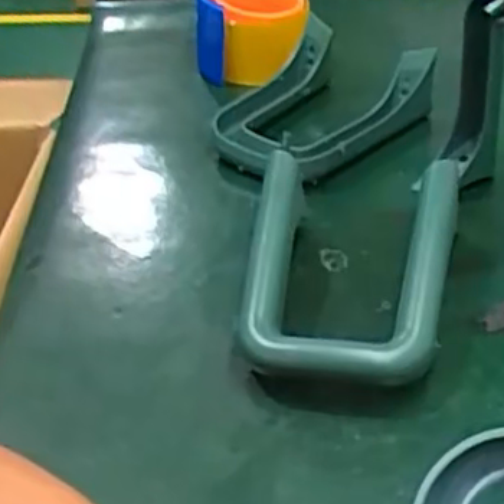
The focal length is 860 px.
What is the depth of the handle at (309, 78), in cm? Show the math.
Endpoints: (215, 113), (429, 111)
True span ~ 16.9 cm
Span in pixels = sqrt((429 - 215)**2 + (113 - 111)**2) = 214 px
Depth = focal length * true span / span in pixels = 860 * 16.9 / 214 = 67.9 cm
